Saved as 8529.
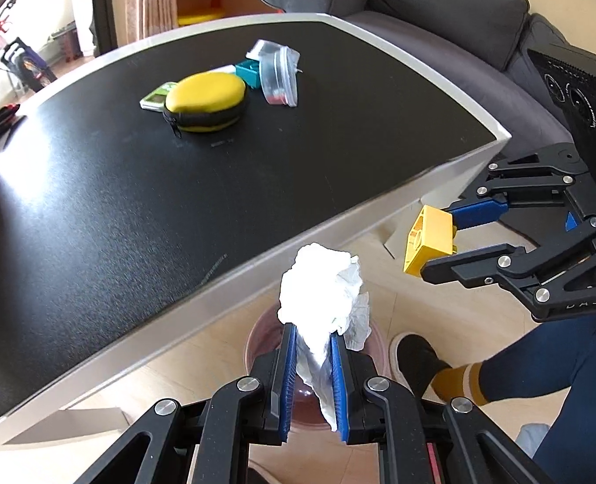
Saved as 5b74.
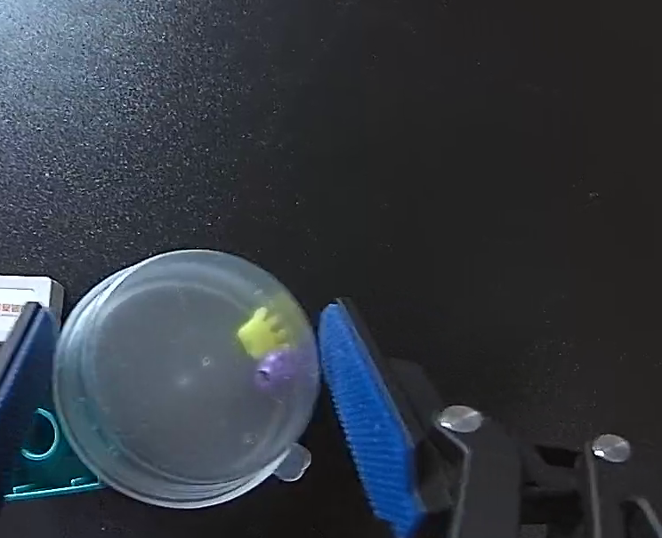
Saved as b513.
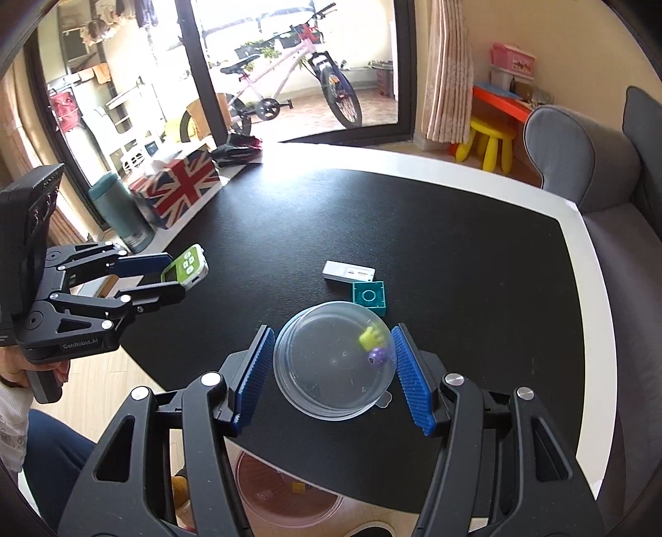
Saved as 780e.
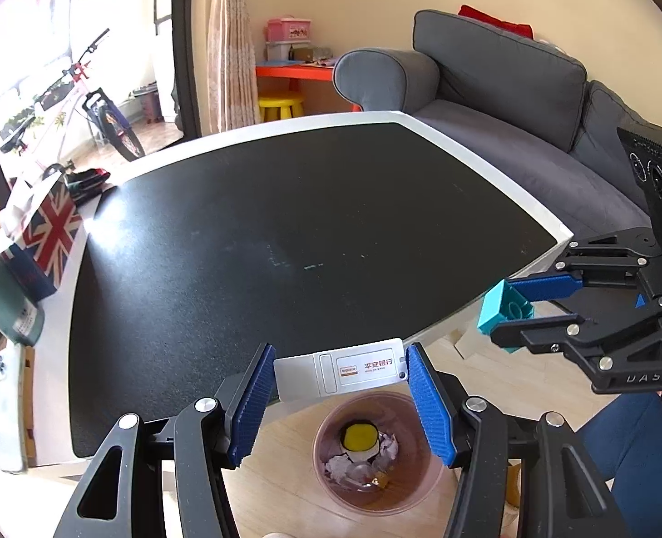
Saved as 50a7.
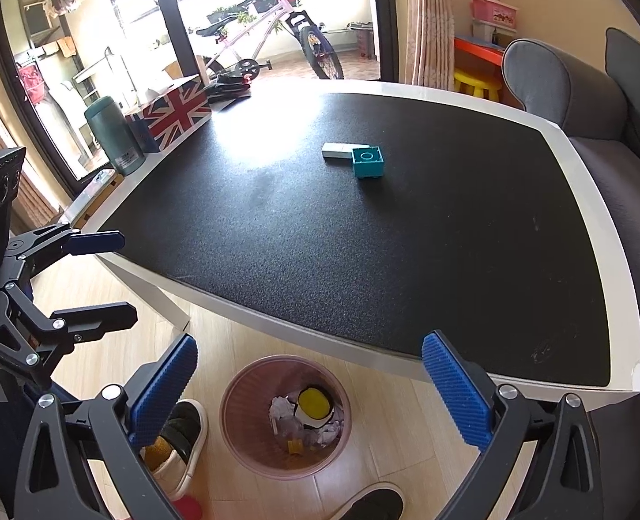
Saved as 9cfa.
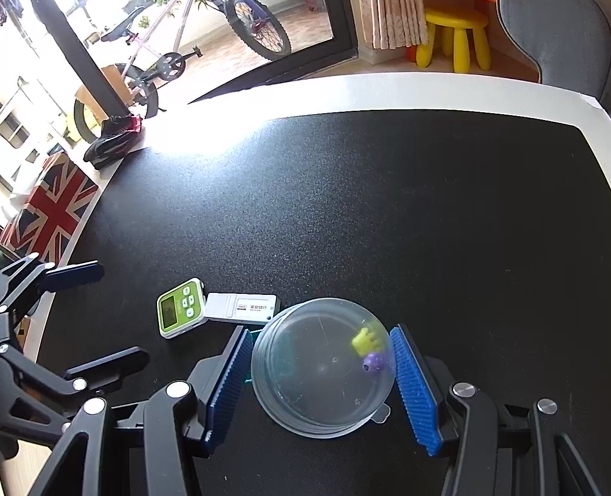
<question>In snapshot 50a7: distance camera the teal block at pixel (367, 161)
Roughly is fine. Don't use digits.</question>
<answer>twenty-seven centimetres</answer>
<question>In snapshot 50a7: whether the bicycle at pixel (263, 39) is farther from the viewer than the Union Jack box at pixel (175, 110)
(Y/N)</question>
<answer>Y</answer>
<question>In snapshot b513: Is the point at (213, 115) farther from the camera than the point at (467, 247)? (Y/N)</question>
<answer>Y</answer>
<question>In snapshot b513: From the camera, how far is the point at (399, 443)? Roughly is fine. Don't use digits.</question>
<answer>eighteen centimetres</answer>
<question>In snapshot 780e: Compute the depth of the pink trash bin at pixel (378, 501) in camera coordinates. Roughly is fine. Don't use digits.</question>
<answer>thirty-eight centimetres</answer>
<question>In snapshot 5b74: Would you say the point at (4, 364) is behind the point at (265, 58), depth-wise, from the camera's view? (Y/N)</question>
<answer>N</answer>
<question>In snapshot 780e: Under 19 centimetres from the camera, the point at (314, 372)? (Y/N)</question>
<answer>Y</answer>
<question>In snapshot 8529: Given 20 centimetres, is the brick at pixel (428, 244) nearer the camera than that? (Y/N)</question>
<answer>Y</answer>
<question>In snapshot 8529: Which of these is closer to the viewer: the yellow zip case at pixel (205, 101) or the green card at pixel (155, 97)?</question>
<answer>the yellow zip case</answer>
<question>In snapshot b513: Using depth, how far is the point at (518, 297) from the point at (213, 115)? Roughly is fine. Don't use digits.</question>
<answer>one hundred forty-two centimetres</answer>
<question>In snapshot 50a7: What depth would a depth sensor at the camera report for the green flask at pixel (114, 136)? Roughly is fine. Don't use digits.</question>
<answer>thirty-three centimetres</answer>
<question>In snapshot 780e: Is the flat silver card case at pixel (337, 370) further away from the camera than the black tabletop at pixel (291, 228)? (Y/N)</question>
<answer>N</answer>
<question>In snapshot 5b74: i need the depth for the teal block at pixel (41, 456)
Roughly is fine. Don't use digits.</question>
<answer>eleven centimetres</answer>
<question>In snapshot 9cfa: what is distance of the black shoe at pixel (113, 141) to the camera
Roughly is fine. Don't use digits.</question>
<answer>forty centimetres</answer>
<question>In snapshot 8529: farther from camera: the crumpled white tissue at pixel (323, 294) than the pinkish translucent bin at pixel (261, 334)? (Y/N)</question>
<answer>N</answer>
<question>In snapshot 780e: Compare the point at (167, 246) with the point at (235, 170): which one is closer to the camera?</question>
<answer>the point at (167, 246)</answer>
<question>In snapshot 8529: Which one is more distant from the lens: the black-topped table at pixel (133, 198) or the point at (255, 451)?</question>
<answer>the point at (255, 451)</answer>
